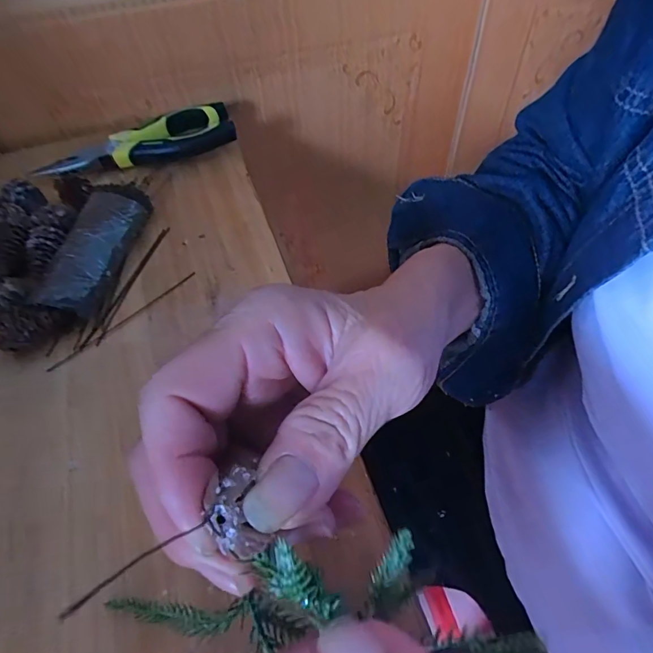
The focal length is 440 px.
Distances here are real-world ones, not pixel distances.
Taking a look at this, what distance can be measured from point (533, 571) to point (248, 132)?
421mm

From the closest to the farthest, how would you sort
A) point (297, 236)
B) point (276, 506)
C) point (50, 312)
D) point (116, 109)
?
point (276, 506)
point (50, 312)
point (116, 109)
point (297, 236)

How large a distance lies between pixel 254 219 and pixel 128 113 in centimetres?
18.0

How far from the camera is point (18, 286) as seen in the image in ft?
0.862

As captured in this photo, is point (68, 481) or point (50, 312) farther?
point (50, 312)

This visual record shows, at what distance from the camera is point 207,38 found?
0.364 m

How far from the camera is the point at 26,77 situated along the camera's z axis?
34.9 cm

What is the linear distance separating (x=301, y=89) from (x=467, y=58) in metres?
0.176

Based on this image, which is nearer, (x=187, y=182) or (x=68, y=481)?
(x=68, y=481)

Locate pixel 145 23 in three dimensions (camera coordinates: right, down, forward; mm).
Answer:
(-142, -237, 344)

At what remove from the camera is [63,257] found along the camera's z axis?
270 millimetres

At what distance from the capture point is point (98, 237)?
0.281 meters

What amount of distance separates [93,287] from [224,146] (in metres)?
0.163

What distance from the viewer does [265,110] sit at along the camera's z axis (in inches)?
16.48

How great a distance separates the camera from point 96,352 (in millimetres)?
256

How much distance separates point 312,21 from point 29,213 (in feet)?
0.893

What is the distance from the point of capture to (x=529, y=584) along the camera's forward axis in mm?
273

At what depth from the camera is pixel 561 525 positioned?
0.838ft

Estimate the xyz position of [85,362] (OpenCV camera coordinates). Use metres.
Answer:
(-0.139, 0.021, 0.253)

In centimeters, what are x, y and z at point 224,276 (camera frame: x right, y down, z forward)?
(-6.7, -3.2, 28.7)

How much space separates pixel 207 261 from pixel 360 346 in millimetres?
190

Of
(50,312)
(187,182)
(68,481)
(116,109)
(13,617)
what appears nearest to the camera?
(13,617)

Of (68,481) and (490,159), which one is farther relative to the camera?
(490,159)
